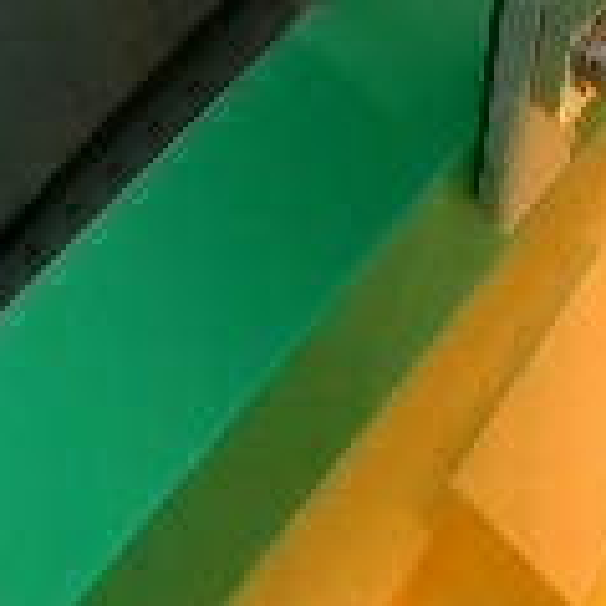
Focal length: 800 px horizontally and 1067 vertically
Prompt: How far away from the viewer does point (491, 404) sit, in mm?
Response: The camera is 187 millimetres from point (491, 404).

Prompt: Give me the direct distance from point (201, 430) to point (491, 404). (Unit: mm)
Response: Estimated: 97 millimetres.

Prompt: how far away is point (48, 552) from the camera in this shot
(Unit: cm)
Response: I'd estimate 10.5 centimetres.

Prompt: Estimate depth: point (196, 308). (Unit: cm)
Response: Somewhere near 11.8 centimetres.

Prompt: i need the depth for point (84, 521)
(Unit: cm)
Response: The depth is 10.6 centimetres.

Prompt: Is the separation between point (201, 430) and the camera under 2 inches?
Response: No

